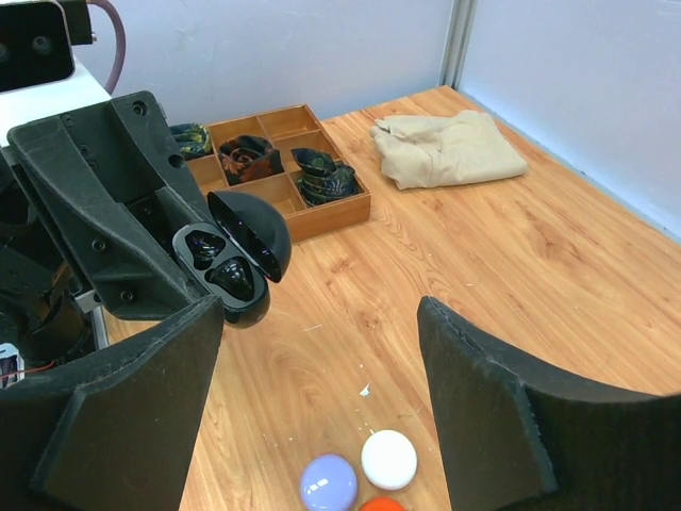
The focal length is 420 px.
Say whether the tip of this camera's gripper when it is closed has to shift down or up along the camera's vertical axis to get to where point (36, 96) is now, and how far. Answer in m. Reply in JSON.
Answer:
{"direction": "up", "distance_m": 0.096}

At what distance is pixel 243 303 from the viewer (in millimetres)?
153

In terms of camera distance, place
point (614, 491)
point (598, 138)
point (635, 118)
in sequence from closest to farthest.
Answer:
point (614, 491) → point (635, 118) → point (598, 138)

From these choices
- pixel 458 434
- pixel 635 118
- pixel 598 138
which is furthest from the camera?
pixel 598 138

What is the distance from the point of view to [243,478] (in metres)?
0.369

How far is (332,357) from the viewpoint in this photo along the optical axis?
0.448 meters

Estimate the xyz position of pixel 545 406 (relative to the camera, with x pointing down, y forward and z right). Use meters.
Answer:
(0.023, 0.061, 0.031)

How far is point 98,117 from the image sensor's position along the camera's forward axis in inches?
8.11

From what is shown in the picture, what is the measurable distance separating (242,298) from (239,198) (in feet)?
0.126

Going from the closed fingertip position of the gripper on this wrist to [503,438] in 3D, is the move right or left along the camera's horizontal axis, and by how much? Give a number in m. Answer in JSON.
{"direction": "right", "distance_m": 0.037}

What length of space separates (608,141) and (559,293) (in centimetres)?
29.0

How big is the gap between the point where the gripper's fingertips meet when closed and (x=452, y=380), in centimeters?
5.7

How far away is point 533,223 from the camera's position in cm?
58.5

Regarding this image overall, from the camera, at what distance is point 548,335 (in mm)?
464

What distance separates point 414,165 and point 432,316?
500mm

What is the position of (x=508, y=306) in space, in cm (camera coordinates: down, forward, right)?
(6.3, 49.1, 20.3)

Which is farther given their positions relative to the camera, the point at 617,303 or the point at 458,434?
the point at 617,303

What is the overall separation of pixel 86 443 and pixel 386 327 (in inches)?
16.48

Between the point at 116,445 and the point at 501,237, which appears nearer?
the point at 116,445

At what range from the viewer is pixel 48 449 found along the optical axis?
0.060 metres

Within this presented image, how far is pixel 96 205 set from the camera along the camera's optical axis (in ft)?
0.606

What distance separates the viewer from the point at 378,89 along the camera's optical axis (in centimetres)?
81.5

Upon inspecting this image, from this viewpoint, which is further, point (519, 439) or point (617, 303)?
point (617, 303)

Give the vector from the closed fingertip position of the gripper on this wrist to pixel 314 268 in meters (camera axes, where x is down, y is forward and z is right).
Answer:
(0.001, 0.382, -0.023)

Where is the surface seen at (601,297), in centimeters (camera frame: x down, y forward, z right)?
(5.4, 49.8, 32.1)

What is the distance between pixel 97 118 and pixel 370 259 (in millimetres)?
380

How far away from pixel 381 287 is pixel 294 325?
0.116 meters
